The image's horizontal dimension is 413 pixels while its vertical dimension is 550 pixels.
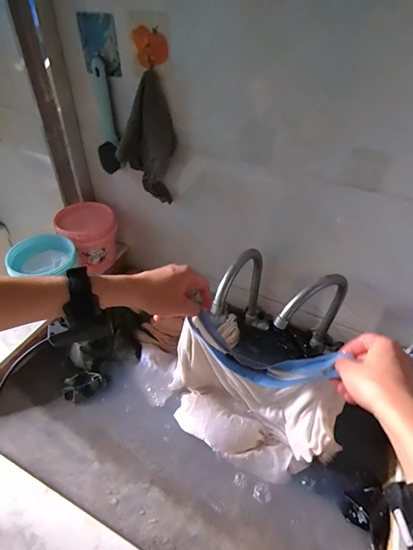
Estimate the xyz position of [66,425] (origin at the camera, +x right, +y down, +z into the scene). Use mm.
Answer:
(-246, 266, 565)

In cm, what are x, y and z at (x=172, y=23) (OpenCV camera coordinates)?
(-5.0, -37.8, 48.2)

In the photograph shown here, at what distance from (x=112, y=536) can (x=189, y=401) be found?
225 mm

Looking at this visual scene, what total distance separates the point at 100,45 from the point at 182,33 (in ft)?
0.482

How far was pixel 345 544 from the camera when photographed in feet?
1.582

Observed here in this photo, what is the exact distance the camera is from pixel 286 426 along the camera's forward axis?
0.568 metres

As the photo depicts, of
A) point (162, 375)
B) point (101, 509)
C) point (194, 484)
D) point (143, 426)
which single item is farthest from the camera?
point (162, 375)

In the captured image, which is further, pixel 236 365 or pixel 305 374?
pixel 236 365

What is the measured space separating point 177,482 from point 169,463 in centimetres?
3.3

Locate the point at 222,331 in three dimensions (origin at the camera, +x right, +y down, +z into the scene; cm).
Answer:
(3.6, 13.0, 73.3)

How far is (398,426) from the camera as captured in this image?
0.268 m

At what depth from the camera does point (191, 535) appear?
45.2cm

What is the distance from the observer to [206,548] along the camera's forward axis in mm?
442

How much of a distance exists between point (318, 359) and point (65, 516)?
1.284 ft

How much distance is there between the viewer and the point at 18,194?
1236mm

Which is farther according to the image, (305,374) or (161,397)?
(161,397)

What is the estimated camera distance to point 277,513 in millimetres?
493

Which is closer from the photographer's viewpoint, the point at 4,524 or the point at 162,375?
the point at 4,524

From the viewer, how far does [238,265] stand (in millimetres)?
540

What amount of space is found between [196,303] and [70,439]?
1.149ft

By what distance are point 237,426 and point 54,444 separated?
307mm

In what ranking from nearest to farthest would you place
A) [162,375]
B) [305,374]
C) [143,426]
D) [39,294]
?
[39,294], [305,374], [143,426], [162,375]

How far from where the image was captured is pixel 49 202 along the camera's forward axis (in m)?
1.342
